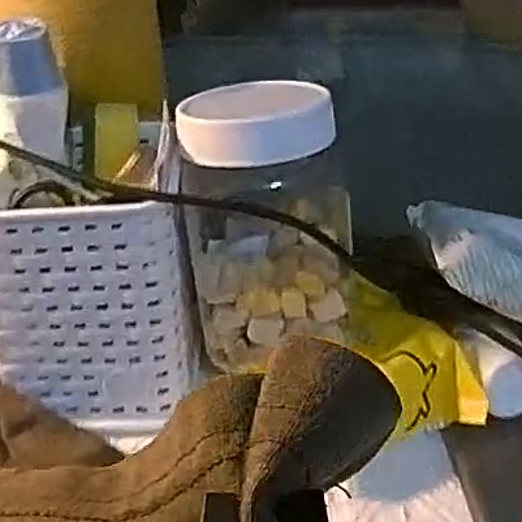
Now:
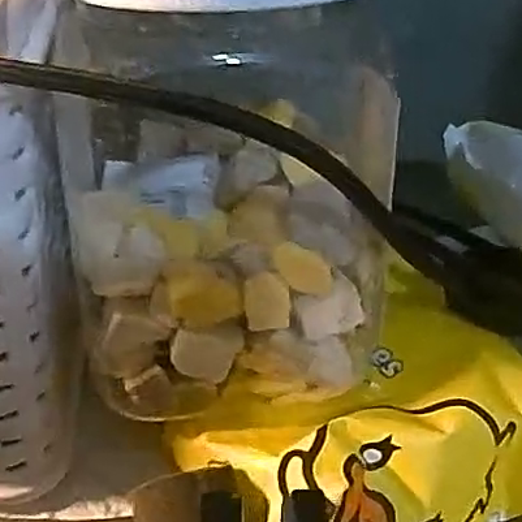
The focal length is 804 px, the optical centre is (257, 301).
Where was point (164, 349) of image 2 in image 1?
[244, 330]
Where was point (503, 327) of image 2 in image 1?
[434, 316]
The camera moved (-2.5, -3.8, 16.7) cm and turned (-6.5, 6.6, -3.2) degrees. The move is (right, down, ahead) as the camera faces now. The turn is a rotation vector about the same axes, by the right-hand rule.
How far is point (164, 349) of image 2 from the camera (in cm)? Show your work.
Same point in image 1: (244, 330)
Lens distortion: small
Corrected for the turn = (244, 330) rotated by (6.5, -6.6, 3.2) degrees = (152, 235)
Shift in y = 235 - 349 = -114 px
Pixels from centre = 235 - 301 = -66 px
Depth = (focal length * move down - pixels from centre * move ahead) / shift = (804 * (-3.8) - (-66) * 16.7) / (-114) = (-3055.2 - (-1102.2)) / (-114) = -1953 / (-114) = 17.1 cm
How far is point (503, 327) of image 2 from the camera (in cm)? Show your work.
Same point in image 1: (434, 316)
Lens distortion: too large to triangulate
Estimated depth ~ 19.8 cm
